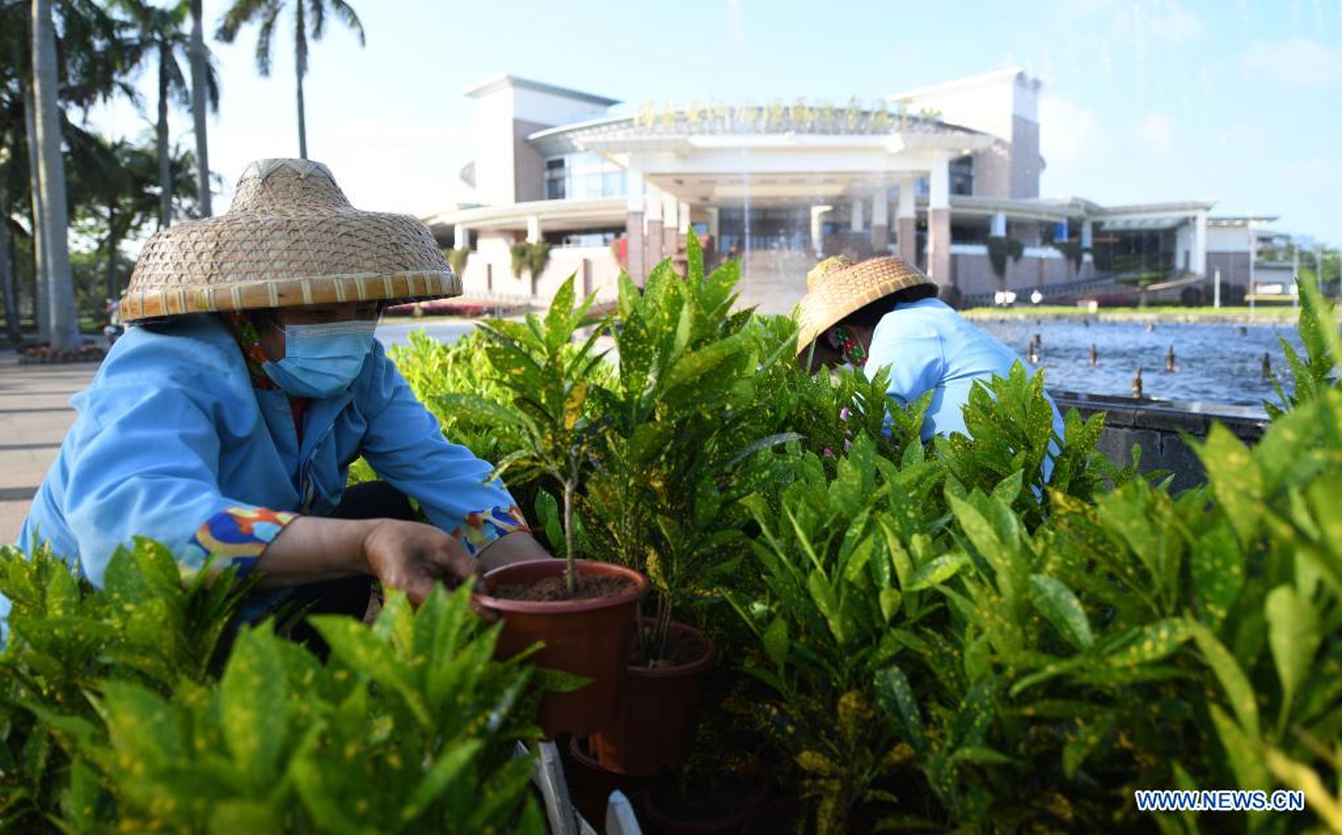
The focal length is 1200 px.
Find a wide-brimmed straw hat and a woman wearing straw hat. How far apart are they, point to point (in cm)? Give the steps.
Wide-brimmed straw hat: at (285, 252), depth: about 146.7 cm
Woman wearing straw hat: at (274, 409), depth: about 159.7 cm
Difference in the image plane: about 20.2 cm
Depth difference = 159.7 - 146.7 = 13.0 cm
Distance = sqrt(difference in the image plane^2 + depth difference^2) = sqrt(20.2^2 + 13.0^2) = 24.0 cm
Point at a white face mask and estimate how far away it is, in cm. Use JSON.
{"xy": [323, 357], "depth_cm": 154.4}
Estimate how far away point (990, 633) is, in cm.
102.1
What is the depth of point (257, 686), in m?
0.858
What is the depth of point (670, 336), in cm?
120.3
